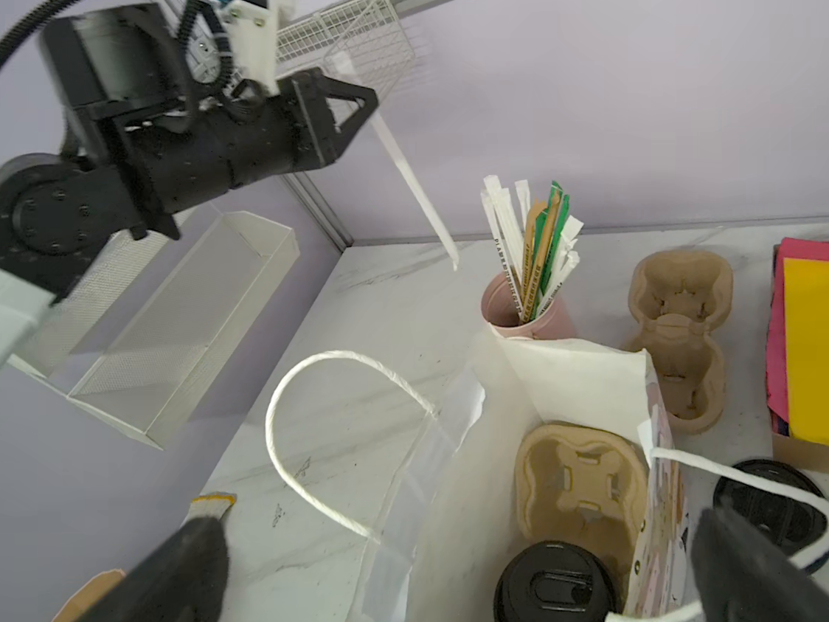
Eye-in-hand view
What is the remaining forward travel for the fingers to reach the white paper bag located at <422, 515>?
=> approximately 0.155 m
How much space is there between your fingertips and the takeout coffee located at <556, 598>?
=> approximately 0.305 m
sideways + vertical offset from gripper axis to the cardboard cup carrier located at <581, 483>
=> right 0.114 m, down 0.272 m
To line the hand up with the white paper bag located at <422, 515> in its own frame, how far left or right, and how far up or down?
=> left 0.018 m, down 0.199 m
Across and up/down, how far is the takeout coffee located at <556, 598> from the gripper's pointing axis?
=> right 0.072 m, down 0.261 m
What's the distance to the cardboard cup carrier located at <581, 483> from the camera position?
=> approximately 0.430 m
